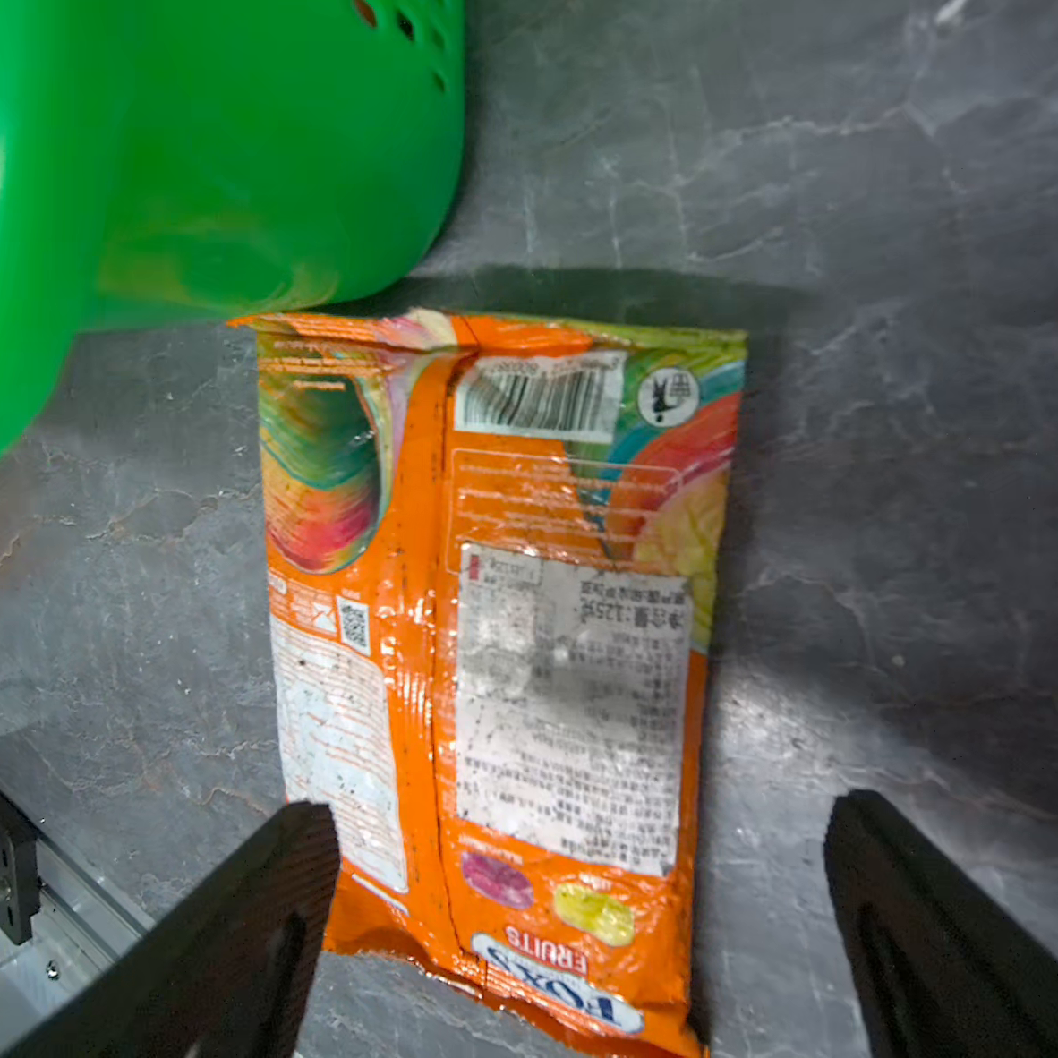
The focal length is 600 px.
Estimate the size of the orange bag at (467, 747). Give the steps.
True size ~ 15.5 cm
Edge pixels: (454, 985), (493, 317)
Apparent size = sqrt((493 - 454)**2 + (985 - 317)**2) = 669 px
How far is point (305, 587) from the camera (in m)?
0.154
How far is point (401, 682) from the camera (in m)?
0.141
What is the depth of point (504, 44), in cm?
13.2
